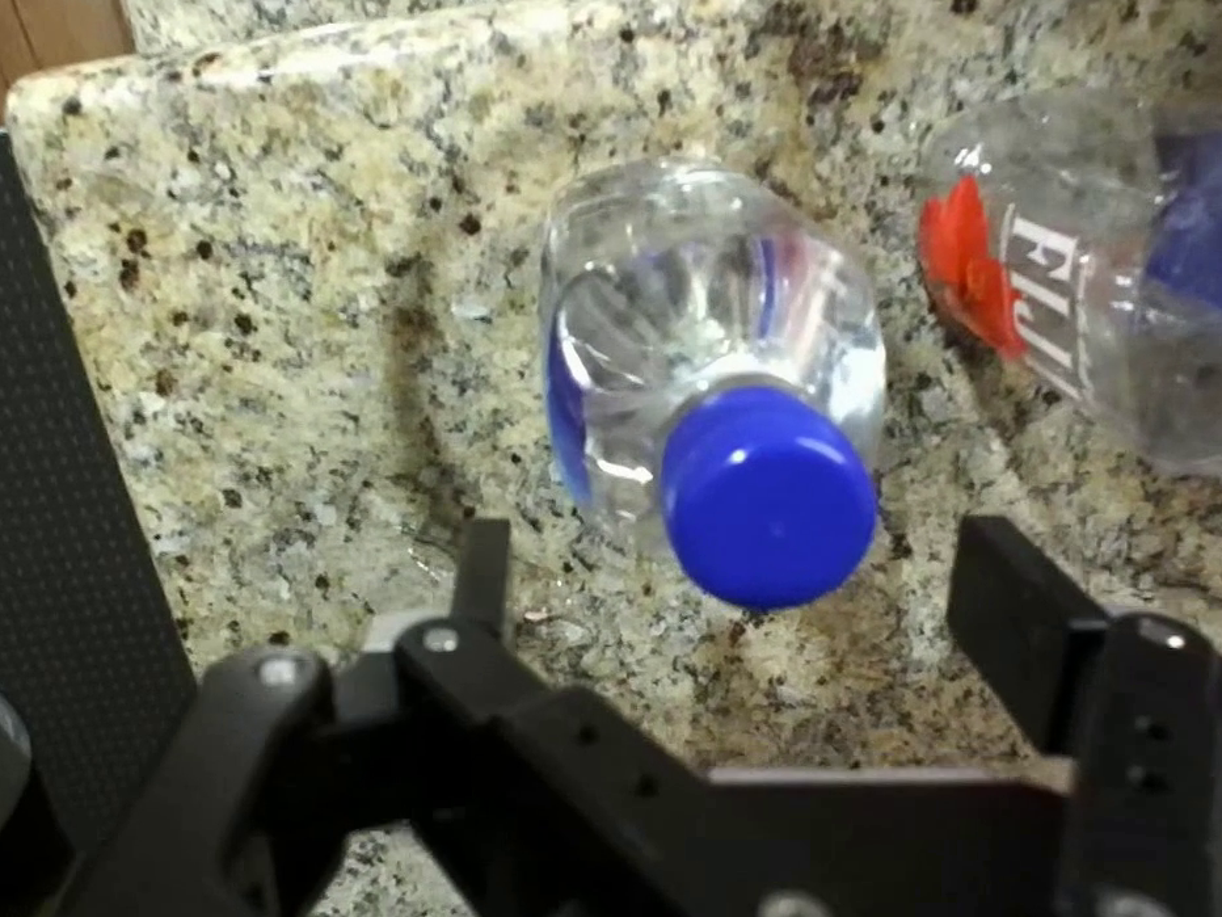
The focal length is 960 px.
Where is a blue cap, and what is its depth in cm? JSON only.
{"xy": [771, 507], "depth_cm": 13.3}
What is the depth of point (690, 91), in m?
0.28
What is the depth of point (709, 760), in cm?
36.9
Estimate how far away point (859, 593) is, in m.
0.34
